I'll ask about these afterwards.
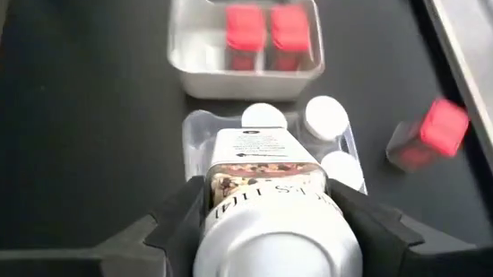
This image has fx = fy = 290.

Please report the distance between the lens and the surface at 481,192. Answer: 16.7 in.
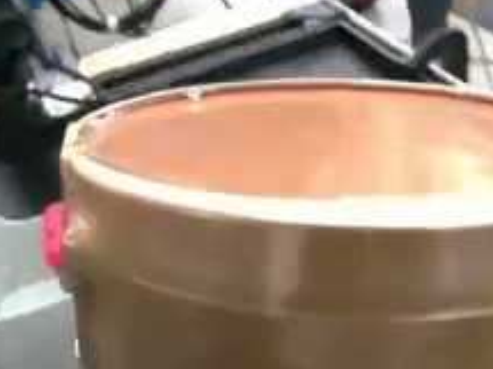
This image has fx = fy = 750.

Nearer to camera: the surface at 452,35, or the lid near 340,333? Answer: The lid near 340,333.
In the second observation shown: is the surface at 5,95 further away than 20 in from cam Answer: Yes.
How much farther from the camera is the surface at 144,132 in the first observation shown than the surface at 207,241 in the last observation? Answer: 14.0 in.
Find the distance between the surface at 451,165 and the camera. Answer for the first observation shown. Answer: 17.2 in.
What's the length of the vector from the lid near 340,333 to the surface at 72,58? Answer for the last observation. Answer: 35.1 in.
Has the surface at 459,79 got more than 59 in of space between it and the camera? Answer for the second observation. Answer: No.
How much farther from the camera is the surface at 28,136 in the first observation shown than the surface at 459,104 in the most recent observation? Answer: 11.8 in.
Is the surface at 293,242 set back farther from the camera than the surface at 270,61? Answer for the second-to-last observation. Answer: No.
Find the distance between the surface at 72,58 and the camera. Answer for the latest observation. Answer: 35.7 in.
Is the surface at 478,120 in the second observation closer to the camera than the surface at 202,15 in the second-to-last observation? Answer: Yes.
